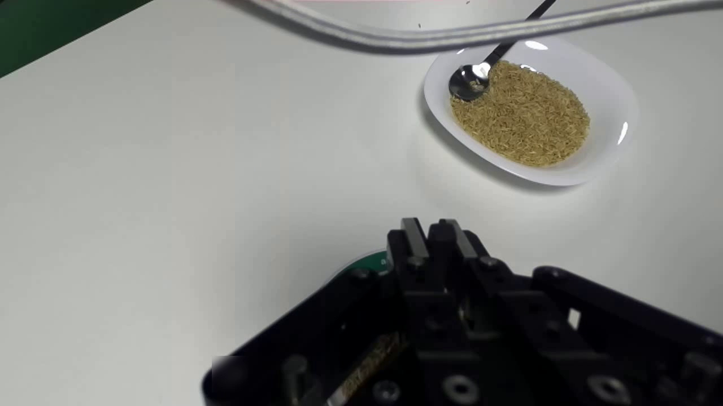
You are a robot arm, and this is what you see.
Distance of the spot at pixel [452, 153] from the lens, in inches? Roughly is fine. approx. 16 in
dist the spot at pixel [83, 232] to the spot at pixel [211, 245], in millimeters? approx. 115 mm
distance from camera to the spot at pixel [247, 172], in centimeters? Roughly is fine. approx. 39 cm
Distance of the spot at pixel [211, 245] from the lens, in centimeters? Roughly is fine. approx. 35 cm
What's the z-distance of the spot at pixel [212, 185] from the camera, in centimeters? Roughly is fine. approx. 38 cm
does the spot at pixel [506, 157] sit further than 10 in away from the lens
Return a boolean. true
